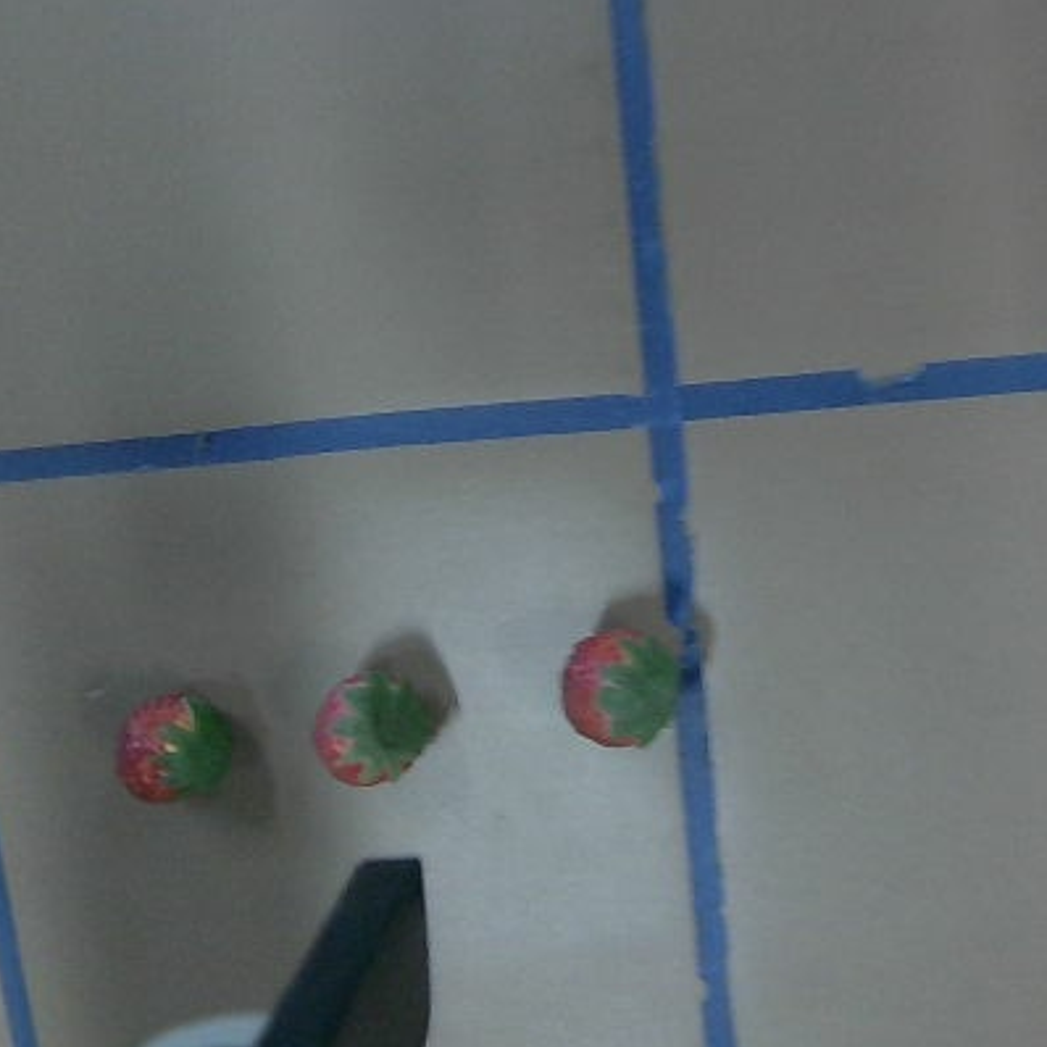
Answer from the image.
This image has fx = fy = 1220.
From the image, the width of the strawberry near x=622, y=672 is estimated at 30 millimeters.
